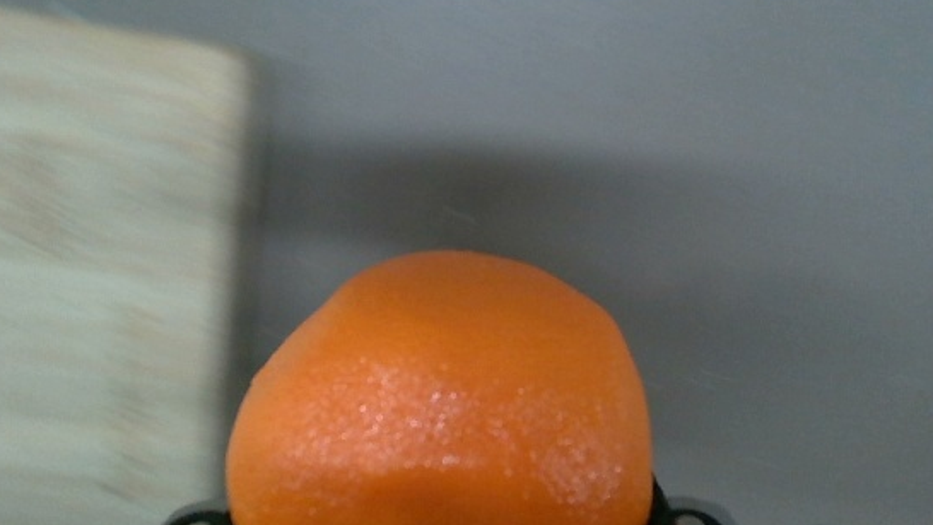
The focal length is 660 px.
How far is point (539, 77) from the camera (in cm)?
21.2
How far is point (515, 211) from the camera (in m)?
0.220
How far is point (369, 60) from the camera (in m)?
0.207
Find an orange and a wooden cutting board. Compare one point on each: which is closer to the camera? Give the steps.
Orange: pixel (453, 414), depth ≈ 9.8 cm
Wooden cutting board: pixel (99, 137), depth ≈ 19.6 cm
Compare the depths: 9.8 < 19.6
Closer: orange
